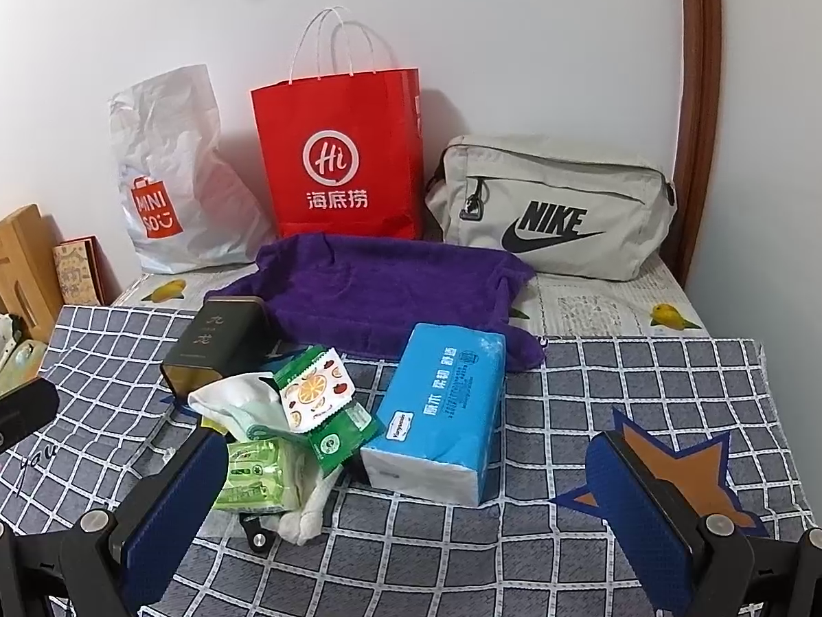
- To pick up the blue tissue pack, how wide is it across? Roughly is fine. Reply in plain English.
- Side to side, the width of the blue tissue pack is about 10 centimetres.
- The blue tissue pack is how far from the camera? Roughly is fine. Reply in plain English.
- The estimated depth of the blue tissue pack from the camera is 31 centimetres.
- Between the blue tissue pack at (x=440, y=413) and the purple towel at (x=391, y=288), how far is it? Roughly is fine. Reply in plain English.
- The purple towel and the blue tissue pack sit about 27 centimetres from each other.
